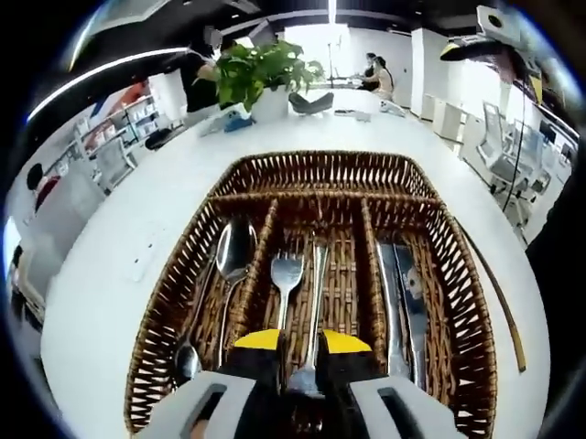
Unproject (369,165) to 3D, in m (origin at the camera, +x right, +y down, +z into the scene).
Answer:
(0.090, -0.095, 0.239)

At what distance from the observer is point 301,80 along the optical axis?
48.1 cm

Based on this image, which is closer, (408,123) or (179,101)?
(408,123)

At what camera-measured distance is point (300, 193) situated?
0.177 metres

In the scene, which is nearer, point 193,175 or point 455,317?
point 455,317

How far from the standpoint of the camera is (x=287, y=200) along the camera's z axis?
0.596 feet

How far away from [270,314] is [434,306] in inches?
5.65

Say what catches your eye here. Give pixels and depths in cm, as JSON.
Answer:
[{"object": "fork", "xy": [287, 274], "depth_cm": 15.7}, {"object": "brown wicker basket", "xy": [311, 173], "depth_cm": 25.8}, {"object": "green potted plant", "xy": [260, 74], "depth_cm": 40.5}, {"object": "long steel utensil", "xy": [314, 302], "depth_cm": 14.7}]

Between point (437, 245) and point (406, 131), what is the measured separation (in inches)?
18.01

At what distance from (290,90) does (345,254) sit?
64.8 cm

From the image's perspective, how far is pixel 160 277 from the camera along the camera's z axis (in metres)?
0.127

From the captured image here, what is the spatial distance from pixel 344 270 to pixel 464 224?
19.3cm

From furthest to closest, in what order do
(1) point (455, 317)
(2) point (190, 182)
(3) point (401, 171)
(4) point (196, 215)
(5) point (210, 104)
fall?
(5) point (210, 104) → (2) point (190, 182) → (3) point (401, 171) → (4) point (196, 215) → (1) point (455, 317)

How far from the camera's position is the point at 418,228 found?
18.1 centimetres

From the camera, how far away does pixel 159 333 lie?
0.365ft

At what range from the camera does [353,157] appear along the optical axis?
0.236 m

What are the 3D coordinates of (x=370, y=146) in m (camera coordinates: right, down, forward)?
(0.142, -0.189, 0.360)

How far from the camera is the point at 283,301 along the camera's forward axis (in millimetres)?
146
